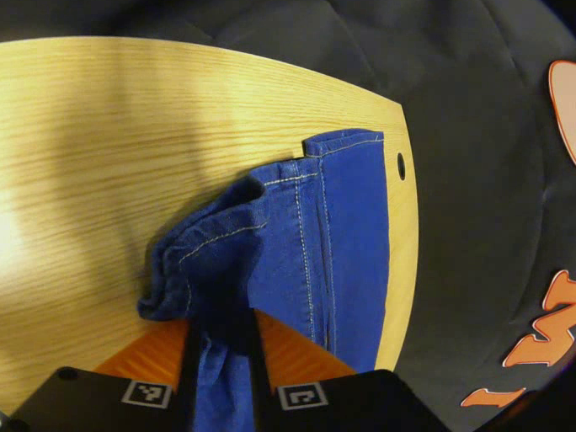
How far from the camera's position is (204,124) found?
148mm

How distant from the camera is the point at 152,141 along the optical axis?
0.12 metres

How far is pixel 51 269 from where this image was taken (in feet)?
0.27

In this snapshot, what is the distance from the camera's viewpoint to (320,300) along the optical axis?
0.24 metres

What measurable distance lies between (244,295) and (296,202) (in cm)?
8.9

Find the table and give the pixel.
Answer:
(24,145)

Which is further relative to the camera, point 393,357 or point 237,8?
point 393,357

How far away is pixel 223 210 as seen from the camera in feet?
0.48

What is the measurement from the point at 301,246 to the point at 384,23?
634 mm

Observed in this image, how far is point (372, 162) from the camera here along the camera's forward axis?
345 millimetres

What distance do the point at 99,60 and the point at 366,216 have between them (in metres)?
0.32

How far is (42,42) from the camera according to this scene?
6.2 centimetres

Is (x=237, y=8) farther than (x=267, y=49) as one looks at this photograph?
No

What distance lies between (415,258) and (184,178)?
2.292 ft

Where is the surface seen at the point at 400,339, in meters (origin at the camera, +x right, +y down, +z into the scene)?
(0.384, 0.443, 0.731)

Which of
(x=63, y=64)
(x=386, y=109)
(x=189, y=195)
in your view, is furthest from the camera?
(x=386, y=109)

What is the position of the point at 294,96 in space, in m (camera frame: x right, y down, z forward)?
(0.011, -0.122, 0.225)

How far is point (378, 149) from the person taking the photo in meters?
0.36
